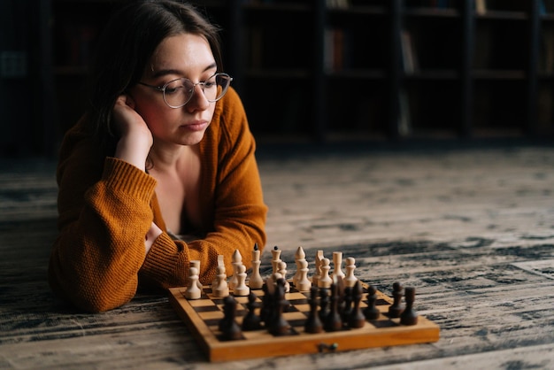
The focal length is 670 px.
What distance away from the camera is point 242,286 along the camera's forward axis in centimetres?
139

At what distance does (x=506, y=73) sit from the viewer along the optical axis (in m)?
5.27

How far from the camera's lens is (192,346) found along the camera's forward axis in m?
1.19

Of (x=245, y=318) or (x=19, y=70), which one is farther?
(x=19, y=70)

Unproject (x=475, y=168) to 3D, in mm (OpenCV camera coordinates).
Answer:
(1224, -101, 4121)

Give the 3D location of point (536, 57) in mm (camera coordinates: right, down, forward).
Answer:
(2048, -1008, 5273)

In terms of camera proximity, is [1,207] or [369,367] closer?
[369,367]

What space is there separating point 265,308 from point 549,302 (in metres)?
0.69

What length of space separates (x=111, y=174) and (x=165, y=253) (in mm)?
214

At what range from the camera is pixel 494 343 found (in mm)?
1223

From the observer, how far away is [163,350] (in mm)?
1181

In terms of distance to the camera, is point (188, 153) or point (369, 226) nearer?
point (188, 153)

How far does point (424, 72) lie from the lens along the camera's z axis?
5027 millimetres

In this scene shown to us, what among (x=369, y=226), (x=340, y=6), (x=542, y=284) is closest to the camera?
(x=542, y=284)

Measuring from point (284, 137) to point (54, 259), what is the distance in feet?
11.1

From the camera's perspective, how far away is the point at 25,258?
6.34 ft

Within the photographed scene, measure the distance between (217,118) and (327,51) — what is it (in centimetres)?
319

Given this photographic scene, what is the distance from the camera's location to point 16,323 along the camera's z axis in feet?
4.40

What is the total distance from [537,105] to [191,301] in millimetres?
4930

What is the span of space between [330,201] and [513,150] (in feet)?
8.88

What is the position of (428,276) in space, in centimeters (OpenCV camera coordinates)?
(39, 23, 171)

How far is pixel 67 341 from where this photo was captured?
123 cm

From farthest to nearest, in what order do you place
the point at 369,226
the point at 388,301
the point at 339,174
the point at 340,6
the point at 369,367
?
the point at 340,6, the point at 339,174, the point at 369,226, the point at 388,301, the point at 369,367
